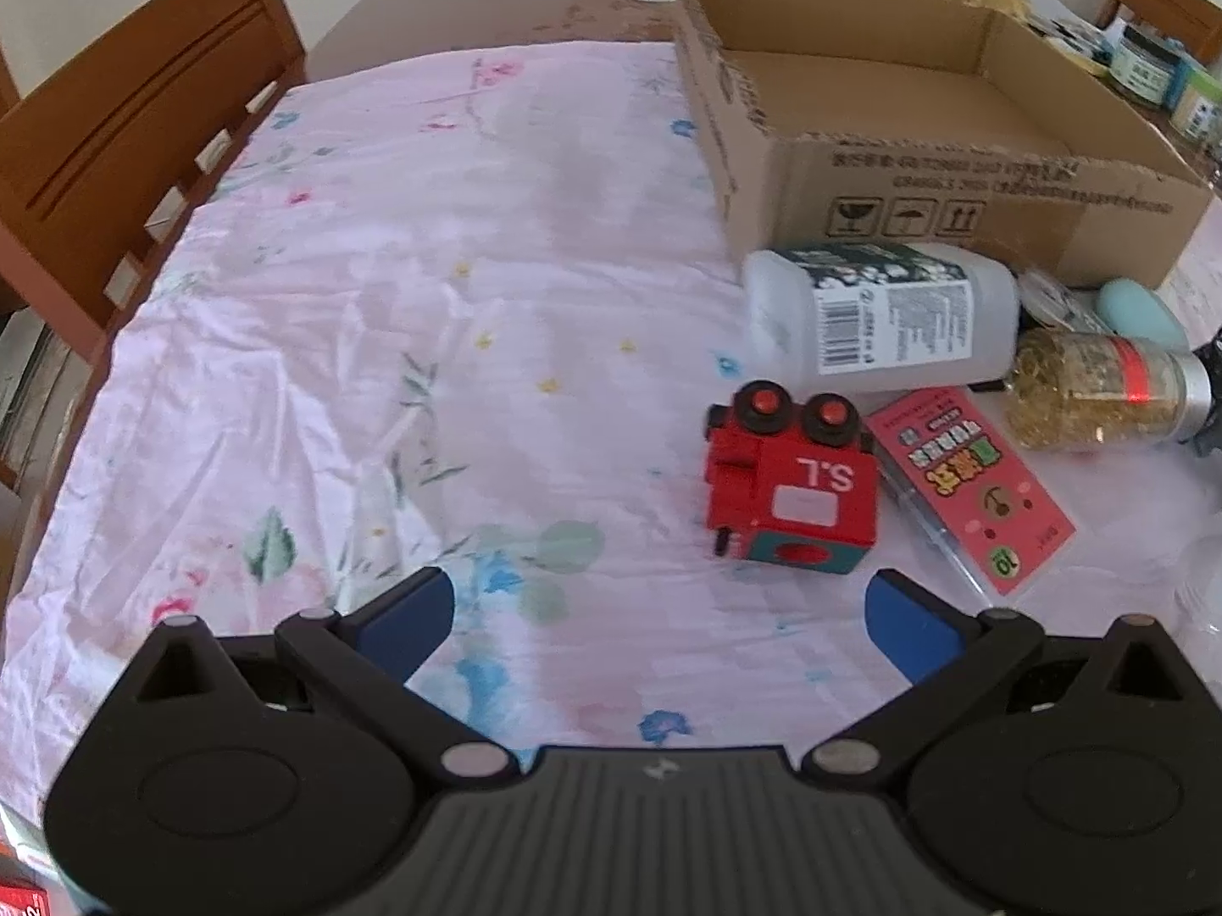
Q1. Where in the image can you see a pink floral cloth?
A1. column 413, row 363

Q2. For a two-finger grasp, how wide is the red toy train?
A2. Just about 0.050m.

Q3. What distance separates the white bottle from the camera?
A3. Close to 0.178m.

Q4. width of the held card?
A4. I'd need a view that shows the held card, and this one doesn't.

